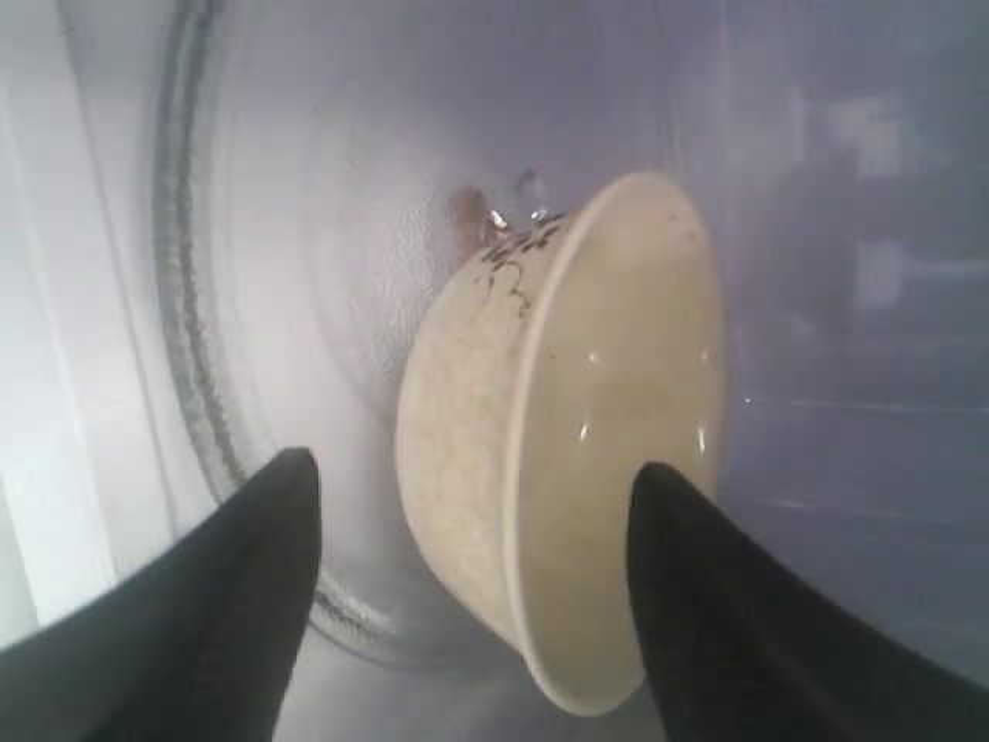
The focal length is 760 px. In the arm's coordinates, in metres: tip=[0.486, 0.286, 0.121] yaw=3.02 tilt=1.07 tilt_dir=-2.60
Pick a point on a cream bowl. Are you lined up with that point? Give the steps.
Cream bowl: at (587, 464)
Spot straight below the gripper: (232, 527)
Offset right in the image ≈ 0.096 m
Offset up in the image ≈ 0.017 m
Image right, in the arm's axes = (cos(yaw), sin(yaw)) = (cos(3.02), sin(3.02)) = (-0.993, 0.121)
Image up, in the arm's axes = (-sin(yaw), cos(yaw)) = (-0.121, -0.993)
Move = offset right × image right + offset up × image up = 0.096 × (-0.993, 0.121) + 0.017 × (-0.121, -0.993) = (-0.097, -0.005) m
Target = tip + move = (0.486, 0.286) + (-0.097, -0.005) = (0.389, 0.281) m
Length of the move = √((-0.097)² + (-0.005)²) = 0.097 m
Lined up (within 0.02 m)? 0.097 ≥ 0.02, so no
